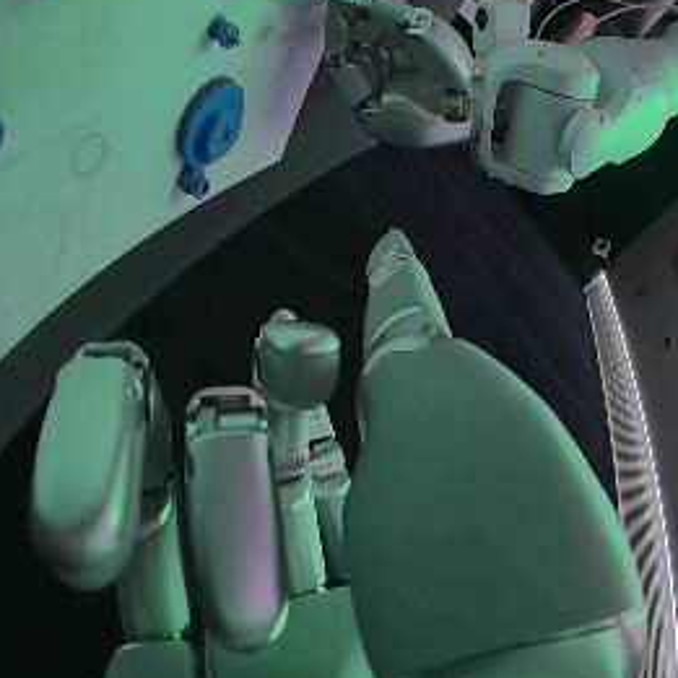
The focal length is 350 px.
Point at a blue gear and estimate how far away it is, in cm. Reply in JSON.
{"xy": [211, 118], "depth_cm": 20.2}
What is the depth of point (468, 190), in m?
1.938
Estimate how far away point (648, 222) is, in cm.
229.6
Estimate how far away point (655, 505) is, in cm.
119.1
